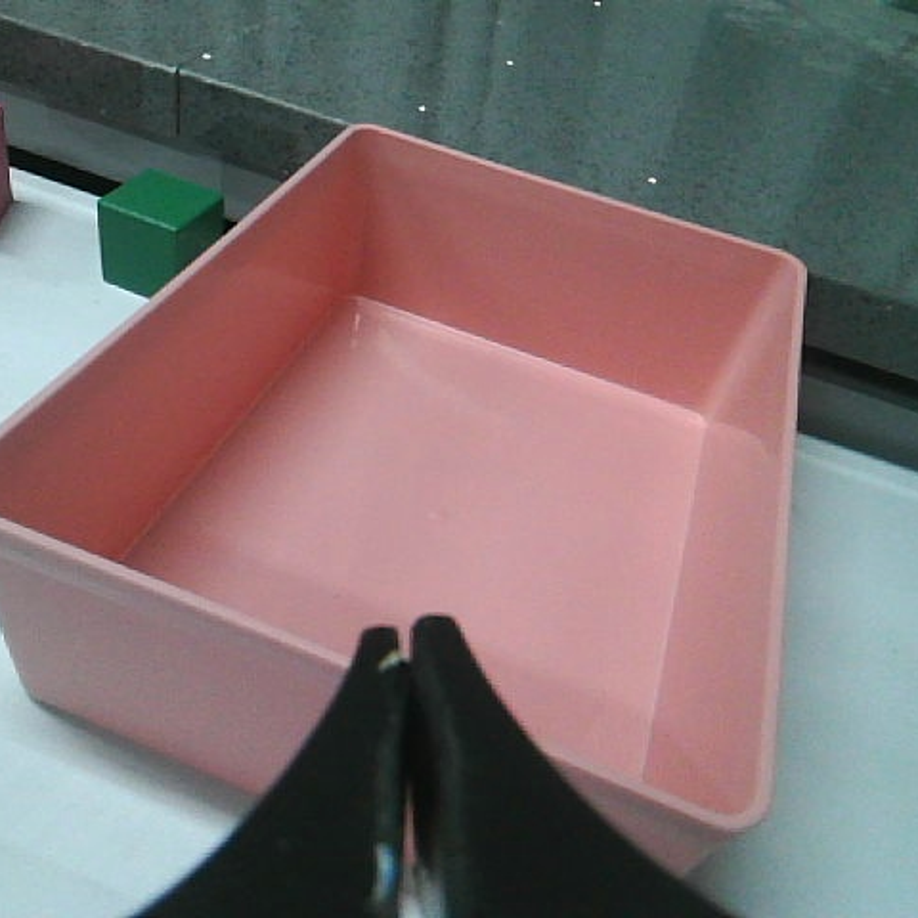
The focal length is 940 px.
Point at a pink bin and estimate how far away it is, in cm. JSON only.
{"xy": [482, 393], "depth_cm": 49.8}
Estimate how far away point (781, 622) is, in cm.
28.4
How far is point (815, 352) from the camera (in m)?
0.504
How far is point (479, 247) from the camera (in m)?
0.501
